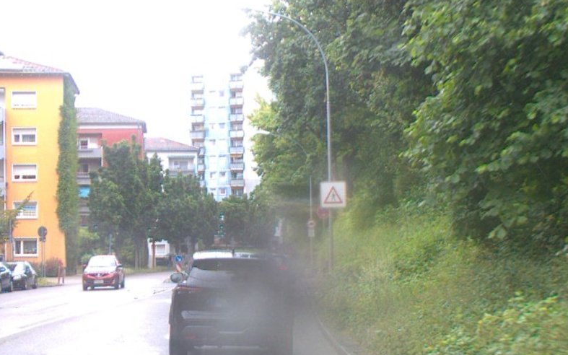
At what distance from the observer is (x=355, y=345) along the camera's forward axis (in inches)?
763

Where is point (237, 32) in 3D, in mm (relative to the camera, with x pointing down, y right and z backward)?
(-4993, -1706, -42621)

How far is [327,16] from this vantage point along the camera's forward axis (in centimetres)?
4076

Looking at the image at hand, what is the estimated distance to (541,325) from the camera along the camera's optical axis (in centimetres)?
917

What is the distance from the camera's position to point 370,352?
1737cm

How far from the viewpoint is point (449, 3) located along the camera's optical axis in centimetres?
1195

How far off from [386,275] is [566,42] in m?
13.3

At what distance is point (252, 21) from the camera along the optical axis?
42.0 meters

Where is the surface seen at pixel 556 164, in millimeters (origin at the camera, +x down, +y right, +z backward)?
(-117, 2593, -11237)

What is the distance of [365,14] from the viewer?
19.6 m

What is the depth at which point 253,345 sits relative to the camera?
52.2 ft

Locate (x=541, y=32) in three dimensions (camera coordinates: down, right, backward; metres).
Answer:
(-1.27, 2.40, -11.05)

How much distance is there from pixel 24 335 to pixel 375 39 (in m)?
9.83

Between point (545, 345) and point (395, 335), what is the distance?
6841mm

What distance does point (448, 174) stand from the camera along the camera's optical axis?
1204cm
